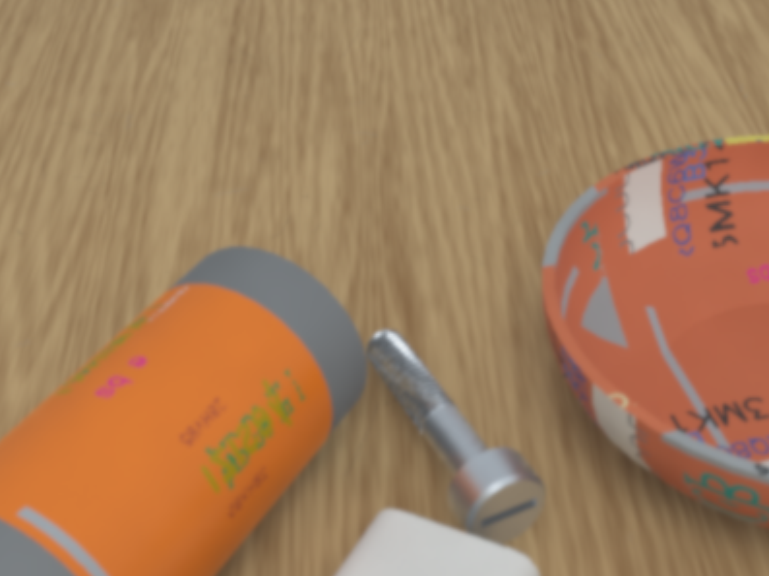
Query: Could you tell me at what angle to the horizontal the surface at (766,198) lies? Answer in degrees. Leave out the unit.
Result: 59
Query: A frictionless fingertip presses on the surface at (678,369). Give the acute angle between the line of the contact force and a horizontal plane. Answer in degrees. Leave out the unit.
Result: 90
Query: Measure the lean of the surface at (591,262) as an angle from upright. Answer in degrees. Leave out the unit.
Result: 28
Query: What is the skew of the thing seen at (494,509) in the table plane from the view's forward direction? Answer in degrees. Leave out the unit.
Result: 23
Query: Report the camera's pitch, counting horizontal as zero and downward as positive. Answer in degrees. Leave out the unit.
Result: 37
